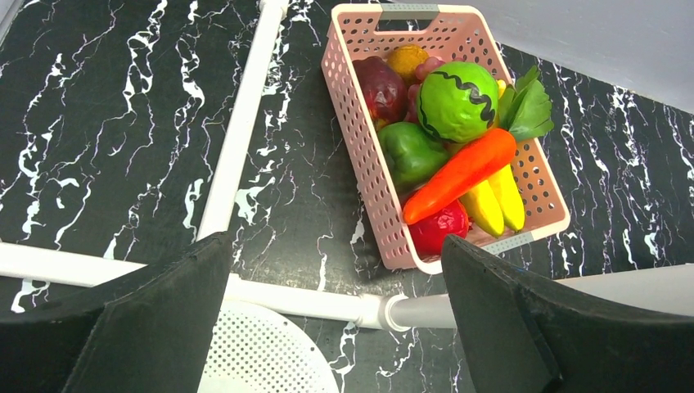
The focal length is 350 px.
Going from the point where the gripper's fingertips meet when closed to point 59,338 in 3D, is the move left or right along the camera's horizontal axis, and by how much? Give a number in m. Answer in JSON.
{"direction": "left", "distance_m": 0.045}

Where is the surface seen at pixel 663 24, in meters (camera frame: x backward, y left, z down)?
(-0.517, -0.477, -0.260)

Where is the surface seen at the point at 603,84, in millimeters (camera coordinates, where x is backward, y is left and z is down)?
(-623, -469, -206)

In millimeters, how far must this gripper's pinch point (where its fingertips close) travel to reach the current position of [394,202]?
198

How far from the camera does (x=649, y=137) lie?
619mm

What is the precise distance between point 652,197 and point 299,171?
0.585 meters

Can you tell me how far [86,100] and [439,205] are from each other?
1.186 feet

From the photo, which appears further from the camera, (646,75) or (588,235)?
(646,75)

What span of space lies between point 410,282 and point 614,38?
0.516 m

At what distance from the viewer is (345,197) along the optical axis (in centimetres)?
40.4

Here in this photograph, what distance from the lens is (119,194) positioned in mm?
333

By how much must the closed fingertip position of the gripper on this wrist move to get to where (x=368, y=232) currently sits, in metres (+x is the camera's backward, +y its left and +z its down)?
(-0.250, -0.034, 0.019)

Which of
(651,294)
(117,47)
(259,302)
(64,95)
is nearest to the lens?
(651,294)

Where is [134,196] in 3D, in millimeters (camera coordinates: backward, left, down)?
(-336, 197, -4)

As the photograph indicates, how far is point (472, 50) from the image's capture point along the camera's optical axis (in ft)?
1.493

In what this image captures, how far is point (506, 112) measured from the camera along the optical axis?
39.6cm

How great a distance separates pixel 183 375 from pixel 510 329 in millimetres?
94

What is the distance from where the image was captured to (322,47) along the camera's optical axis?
45.6cm

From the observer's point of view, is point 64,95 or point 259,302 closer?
point 259,302

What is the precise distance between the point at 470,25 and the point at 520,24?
0.152 m

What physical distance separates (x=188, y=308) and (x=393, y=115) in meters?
0.321

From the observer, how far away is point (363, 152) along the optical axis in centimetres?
37.3

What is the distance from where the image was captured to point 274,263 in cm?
35.9

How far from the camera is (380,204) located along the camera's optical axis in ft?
1.184

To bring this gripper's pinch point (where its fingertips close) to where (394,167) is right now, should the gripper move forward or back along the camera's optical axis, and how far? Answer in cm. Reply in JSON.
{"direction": "forward", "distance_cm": 21.3}

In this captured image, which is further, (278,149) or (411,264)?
(278,149)

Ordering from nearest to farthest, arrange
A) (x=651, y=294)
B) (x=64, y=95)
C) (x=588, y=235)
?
(x=651, y=294), (x=64, y=95), (x=588, y=235)
